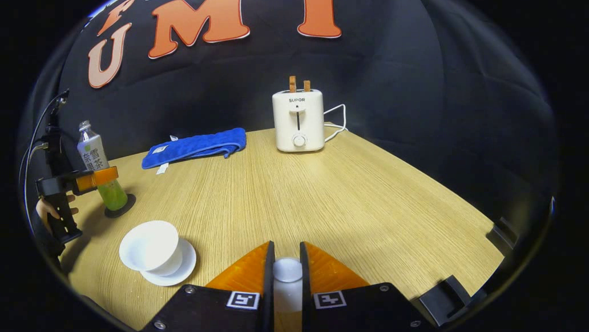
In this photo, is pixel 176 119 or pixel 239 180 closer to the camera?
pixel 239 180

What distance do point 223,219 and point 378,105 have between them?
706mm

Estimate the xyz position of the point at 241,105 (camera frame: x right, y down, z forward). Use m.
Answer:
(-0.191, -0.250, 0.611)

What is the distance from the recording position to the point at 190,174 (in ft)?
1.284

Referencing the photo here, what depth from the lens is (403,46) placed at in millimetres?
463

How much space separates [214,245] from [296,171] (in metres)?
0.234

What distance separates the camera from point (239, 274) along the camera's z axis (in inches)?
3.65

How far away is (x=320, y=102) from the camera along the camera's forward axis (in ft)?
1.378

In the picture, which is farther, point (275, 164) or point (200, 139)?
point (200, 139)

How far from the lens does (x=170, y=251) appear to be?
0.413 feet

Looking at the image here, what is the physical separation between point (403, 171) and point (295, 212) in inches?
9.83

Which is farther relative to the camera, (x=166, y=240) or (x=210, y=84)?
(x=210, y=84)

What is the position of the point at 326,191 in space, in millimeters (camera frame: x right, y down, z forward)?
(53, 47, 300)

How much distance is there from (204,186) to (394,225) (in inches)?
13.57

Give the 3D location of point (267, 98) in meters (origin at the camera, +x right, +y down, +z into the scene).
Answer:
(-0.094, -0.279, 0.622)

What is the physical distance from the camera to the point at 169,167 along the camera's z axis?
435mm

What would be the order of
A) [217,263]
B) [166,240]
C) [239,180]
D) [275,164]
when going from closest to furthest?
[166,240], [217,263], [239,180], [275,164]

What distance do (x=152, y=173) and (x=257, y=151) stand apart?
12.61 inches

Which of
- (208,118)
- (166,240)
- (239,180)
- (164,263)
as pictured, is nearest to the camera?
(164,263)

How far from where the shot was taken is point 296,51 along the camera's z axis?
53.3 centimetres

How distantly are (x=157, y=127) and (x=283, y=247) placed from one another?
69.2 centimetres

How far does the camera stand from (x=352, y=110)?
0.725 m

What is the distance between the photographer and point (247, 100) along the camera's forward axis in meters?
0.606
